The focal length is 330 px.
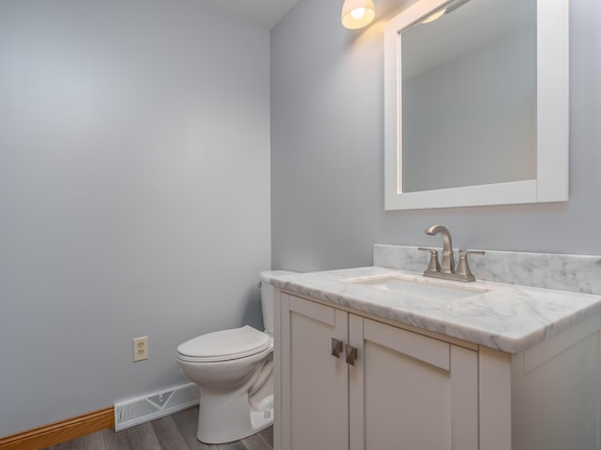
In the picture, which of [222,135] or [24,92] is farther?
[222,135]

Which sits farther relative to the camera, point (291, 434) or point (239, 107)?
point (239, 107)

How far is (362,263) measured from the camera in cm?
149

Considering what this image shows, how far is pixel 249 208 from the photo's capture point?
2086mm

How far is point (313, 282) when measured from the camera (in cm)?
100

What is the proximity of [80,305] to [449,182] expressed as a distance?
1726 millimetres

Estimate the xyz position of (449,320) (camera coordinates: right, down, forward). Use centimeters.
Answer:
(28, 18, 62)

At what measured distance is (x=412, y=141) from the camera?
1.30 meters

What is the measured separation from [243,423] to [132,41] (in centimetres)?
201

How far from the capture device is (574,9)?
2.94ft

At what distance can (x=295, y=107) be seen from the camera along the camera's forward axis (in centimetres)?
193

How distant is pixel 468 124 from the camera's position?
1148 millimetres

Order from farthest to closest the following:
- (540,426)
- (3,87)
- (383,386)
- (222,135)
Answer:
1. (222,135)
2. (3,87)
3. (383,386)
4. (540,426)

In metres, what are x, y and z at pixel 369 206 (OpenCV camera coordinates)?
(0.31, -0.08, 1.46)

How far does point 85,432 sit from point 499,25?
2382mm

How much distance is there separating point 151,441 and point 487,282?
5.23 ft

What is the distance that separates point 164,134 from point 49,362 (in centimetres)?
125

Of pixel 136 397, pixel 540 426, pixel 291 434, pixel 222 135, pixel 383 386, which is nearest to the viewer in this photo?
pixel 540 426

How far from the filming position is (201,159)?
1895 millimetres

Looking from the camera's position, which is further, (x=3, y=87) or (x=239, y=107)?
(x=239, y=107)

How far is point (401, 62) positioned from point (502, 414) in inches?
48.4

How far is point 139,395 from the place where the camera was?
5.53 ft

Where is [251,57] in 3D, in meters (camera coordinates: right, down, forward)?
(-0.32, -1.09, 2.11)
